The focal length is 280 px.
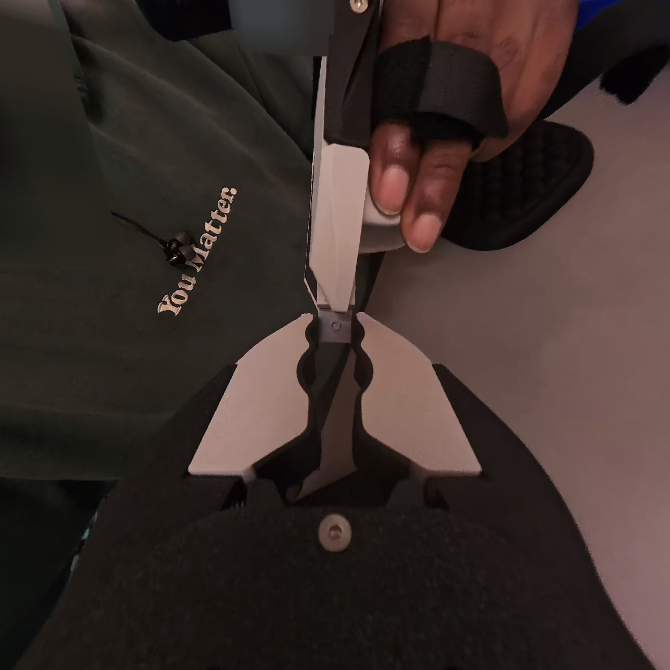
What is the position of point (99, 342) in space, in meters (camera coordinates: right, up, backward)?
(-0.174, -0.005, -0.209)

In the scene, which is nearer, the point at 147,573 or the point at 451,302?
the point at 147,573

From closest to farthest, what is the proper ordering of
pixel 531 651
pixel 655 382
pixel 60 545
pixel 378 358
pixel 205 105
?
pixel 531 651
pixel 378 358
pixel 655 382
pixel 60 545
pixel 205 105

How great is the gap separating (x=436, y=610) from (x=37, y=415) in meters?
0.263

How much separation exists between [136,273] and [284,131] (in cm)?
22.5

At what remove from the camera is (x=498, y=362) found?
0.228 meters

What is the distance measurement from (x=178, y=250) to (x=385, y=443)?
0.750 feet

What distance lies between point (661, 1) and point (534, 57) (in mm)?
48

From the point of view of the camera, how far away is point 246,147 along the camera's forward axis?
0.881ft

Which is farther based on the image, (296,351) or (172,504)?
(296,351)

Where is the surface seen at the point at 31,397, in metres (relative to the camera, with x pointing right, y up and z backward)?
(-0.203, -0.041, -0.190)

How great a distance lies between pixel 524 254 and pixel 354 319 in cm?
20.9

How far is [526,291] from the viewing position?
0.233 metres

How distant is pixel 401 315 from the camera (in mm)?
294

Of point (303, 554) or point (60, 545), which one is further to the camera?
point (60, 545)

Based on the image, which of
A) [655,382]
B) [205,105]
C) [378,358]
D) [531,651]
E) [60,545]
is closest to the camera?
[531,651]

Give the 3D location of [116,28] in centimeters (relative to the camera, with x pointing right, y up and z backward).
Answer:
(-17.3, 24.5, -22.4)

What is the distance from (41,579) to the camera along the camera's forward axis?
193mm

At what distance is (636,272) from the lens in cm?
19.7

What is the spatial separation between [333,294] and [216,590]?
3.35 inches

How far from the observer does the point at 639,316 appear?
0.188 m

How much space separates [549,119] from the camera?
0.271m

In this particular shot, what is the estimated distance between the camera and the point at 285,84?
0.295 metres
